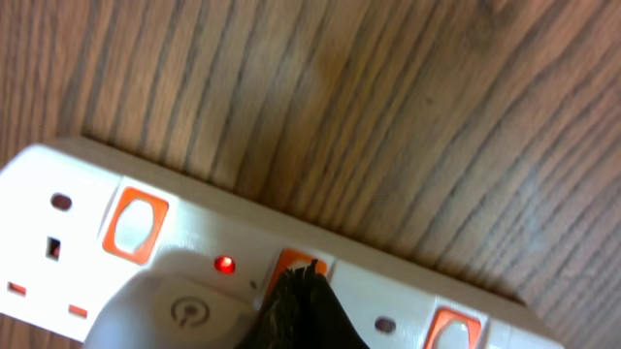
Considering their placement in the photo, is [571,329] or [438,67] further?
[571,329]

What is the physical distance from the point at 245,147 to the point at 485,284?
10.4 cm

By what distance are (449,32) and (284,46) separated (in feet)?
0.169

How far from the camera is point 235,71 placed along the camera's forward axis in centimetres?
10.5

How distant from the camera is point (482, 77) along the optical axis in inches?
3.91

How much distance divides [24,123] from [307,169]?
0.351 ft

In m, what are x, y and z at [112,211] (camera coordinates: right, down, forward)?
(-0.061, 0.012, 0.098)

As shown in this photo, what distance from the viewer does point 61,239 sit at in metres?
0.100

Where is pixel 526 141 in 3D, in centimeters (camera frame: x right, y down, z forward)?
(7.3, -1.1, 10.4)

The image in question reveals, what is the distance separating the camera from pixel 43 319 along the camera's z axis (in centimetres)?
10.9

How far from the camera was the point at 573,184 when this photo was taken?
107 mm

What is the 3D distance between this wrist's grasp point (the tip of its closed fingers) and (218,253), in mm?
30

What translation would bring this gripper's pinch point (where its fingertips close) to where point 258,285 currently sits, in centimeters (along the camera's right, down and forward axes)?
(-1.5, 0.1, 0.5)

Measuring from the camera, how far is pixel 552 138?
10.3cm

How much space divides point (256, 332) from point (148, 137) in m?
0.084

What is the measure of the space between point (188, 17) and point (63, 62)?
4.9 centimetres

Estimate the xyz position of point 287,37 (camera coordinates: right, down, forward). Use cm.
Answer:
(-0.6, -4.4, 10.1)

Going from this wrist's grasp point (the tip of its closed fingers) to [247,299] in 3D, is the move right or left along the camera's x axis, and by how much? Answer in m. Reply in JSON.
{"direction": "left", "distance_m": 0.019}

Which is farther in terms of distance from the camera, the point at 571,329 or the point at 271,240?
the point at 571,329

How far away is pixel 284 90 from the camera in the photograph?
10.5 centimetres

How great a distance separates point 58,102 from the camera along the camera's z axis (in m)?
0.113

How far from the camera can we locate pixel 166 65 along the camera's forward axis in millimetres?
106

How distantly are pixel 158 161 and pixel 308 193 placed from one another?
0.057m

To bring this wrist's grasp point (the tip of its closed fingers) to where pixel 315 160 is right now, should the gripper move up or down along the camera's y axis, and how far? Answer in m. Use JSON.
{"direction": "up", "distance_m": 0.039}
